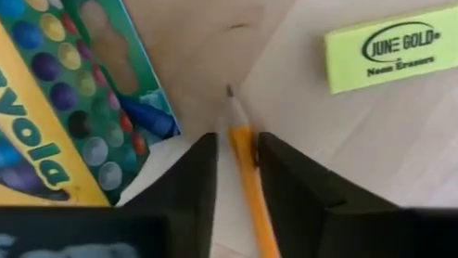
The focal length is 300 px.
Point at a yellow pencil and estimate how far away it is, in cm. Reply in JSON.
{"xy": [239, 128], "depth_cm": 10.5}
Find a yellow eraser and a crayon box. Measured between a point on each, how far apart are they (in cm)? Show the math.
Yellow eraser: pixel (394, 48), depth: about 9.5 cm
Crayon box: pixel (40, 114), depth: about 7.0 cm
Difference in the image plane: about 10.0 cm
Depth difference = 9.5 - 7.0 = 2.5 cm
Total distance = sqrt(difference in the image plane^2 + depth difference^2) = sqrt(10.0^2 + 2.5^2) = 10.3 cm
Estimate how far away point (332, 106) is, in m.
0.107
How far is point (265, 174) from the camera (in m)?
0.093
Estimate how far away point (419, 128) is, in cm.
11.3
